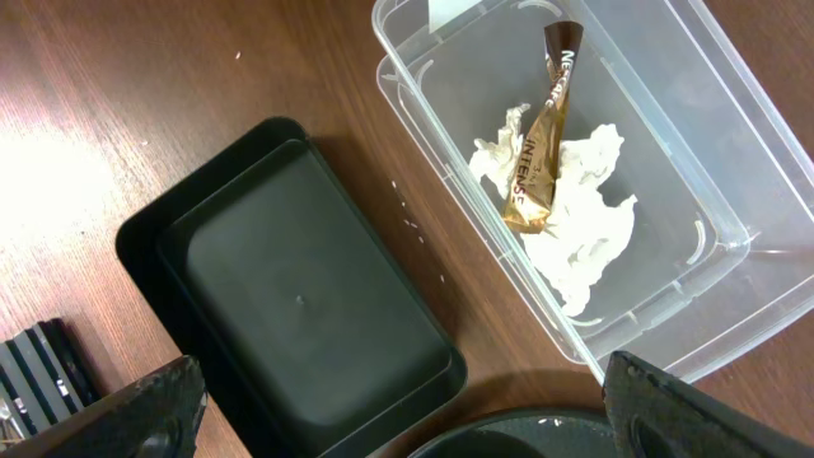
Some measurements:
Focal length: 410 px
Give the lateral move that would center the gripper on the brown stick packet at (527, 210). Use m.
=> right: 0.096 m
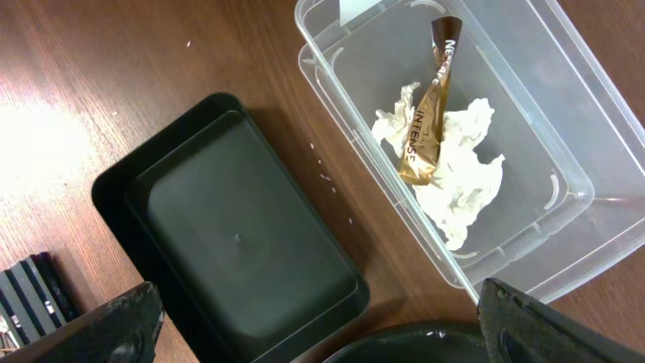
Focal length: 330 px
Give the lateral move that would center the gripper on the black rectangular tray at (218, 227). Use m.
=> left: 0.119 m
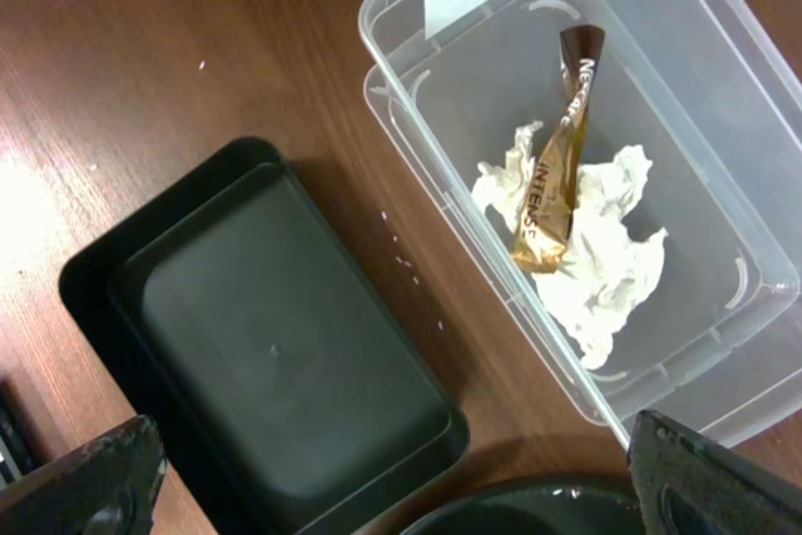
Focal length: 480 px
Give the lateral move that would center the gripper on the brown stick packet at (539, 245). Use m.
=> right: 0.096 m
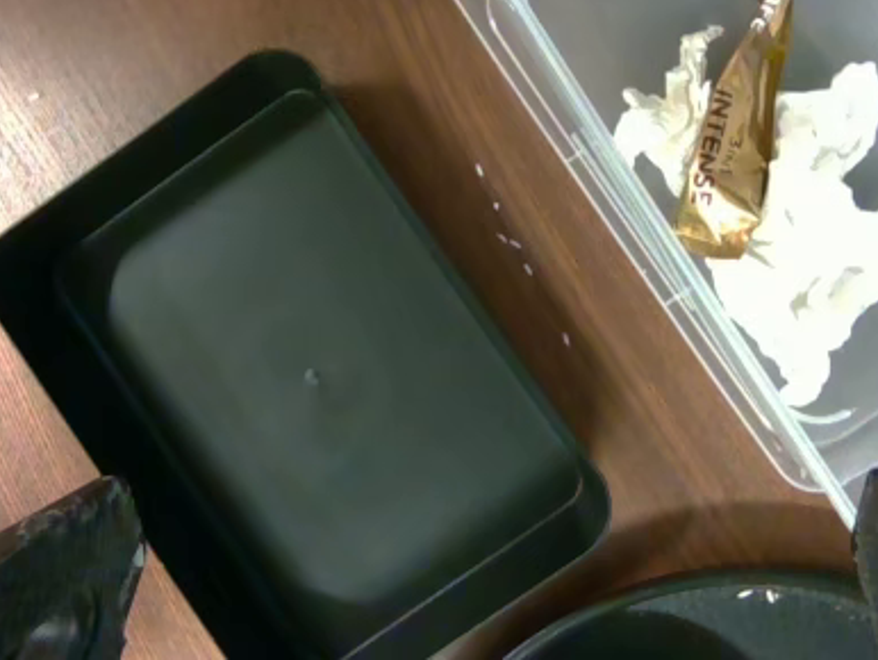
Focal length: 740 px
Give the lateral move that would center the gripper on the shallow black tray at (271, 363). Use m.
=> left: 0.117 m
